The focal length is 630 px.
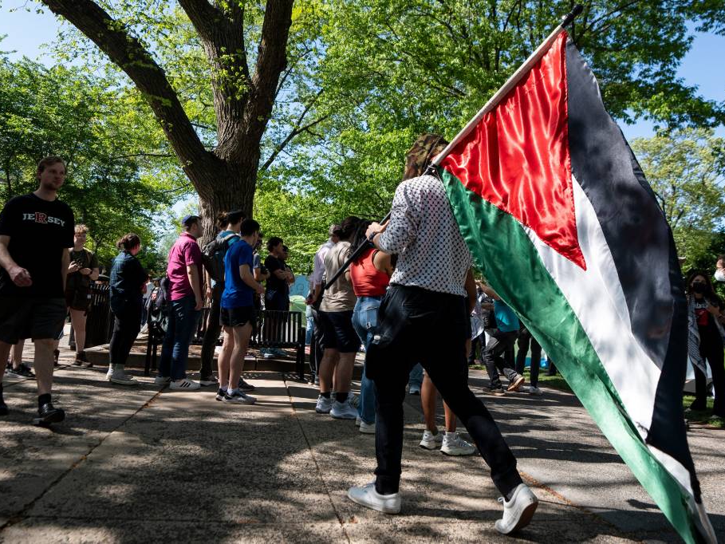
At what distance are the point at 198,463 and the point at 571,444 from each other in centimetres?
329

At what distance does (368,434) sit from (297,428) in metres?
0.60

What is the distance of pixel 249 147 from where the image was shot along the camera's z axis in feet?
35.7

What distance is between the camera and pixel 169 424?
5.08m

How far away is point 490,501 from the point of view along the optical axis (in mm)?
3657

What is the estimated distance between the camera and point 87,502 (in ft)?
10.4

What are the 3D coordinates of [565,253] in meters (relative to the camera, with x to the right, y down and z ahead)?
(1.07, -0.10, 3.31)

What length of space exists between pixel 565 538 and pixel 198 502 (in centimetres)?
187

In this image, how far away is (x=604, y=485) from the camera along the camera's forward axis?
4204 mm

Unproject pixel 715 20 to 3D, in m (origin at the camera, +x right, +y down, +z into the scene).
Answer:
(9.54, -6.81, 16.95)

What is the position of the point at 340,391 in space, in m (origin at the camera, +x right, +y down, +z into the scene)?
(-0.21, 1.13, 5.97)

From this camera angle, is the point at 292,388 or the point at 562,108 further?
the point at 292,388

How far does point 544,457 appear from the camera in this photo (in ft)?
16.3

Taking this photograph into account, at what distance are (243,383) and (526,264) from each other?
4840mm

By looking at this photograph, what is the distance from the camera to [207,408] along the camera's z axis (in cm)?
593

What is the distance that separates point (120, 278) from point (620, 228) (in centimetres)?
616

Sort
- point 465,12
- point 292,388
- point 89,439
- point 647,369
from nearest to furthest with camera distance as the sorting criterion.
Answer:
point 647,369 → point 89,439 → point 292,388 → point 465,12

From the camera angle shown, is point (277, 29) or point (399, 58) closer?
point (277, 29)

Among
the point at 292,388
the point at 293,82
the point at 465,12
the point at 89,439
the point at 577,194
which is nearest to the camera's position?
the point at 577,194

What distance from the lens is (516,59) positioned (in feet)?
62.2

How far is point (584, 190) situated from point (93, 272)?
7.10 metres

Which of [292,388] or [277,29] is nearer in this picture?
[292,388]

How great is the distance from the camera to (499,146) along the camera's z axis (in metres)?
3.75
